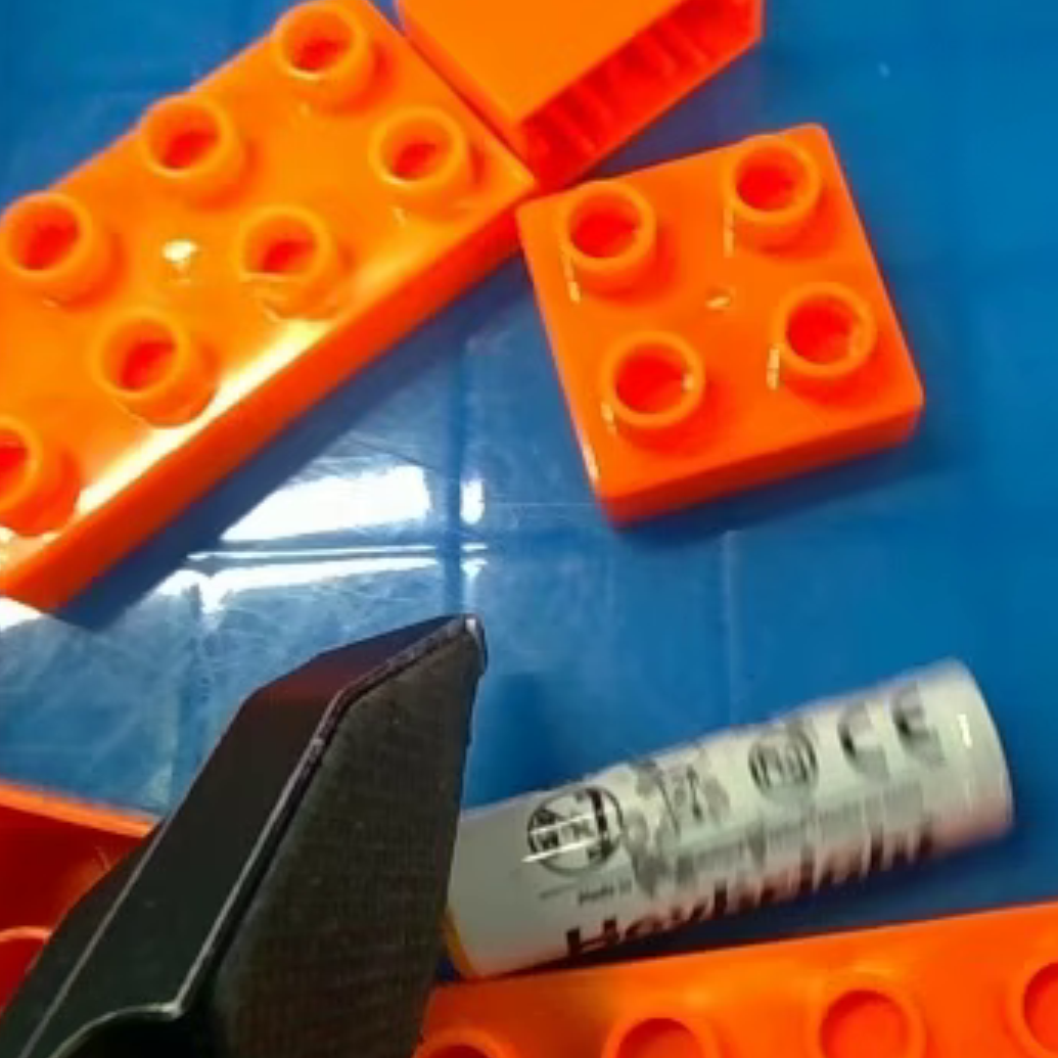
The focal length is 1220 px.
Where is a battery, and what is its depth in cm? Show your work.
Position in the image: (737, 814)
Edges: (694, 742), (745, 906)
Apparent size = √((745 - 694)² + (906 - 742)²) = 172 px
Physical size ≈ 1.4 cm
Distance from the camera = focal length × physical size / apparent size = 1220 × 1.4 / 172 = 9.9 cm
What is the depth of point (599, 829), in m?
0.10
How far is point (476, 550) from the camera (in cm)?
11.4
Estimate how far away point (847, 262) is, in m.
0.12
